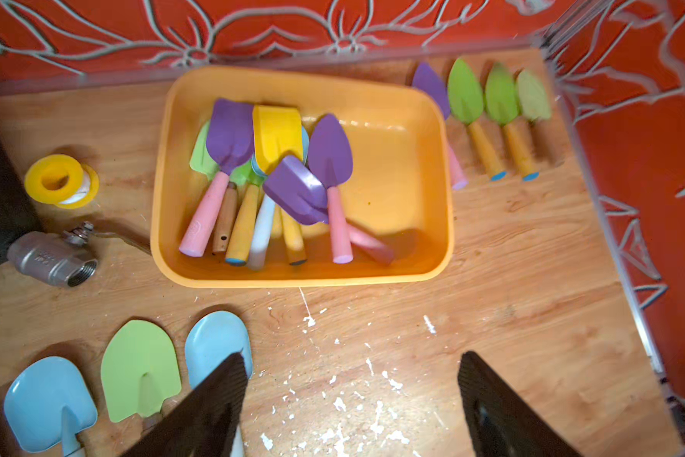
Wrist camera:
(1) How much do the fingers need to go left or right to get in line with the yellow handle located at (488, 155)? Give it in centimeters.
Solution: Right 22.9 centimeters.
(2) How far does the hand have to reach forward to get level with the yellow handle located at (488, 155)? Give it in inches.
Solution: 14.4 inches.
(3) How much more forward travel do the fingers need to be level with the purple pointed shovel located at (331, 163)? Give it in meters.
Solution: 0.303 meters.
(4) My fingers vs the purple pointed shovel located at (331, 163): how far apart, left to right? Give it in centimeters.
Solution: Left 2.6 centimeters.
